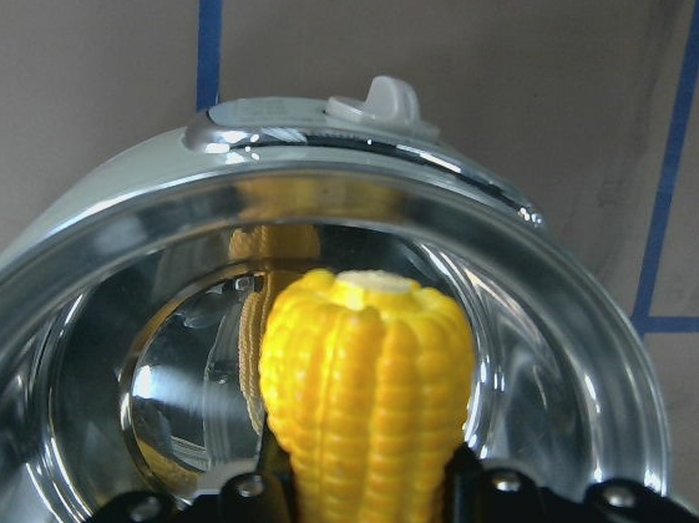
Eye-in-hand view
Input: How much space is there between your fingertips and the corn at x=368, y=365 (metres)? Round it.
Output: The corn at x=368, y=365 is 0.05 m away.
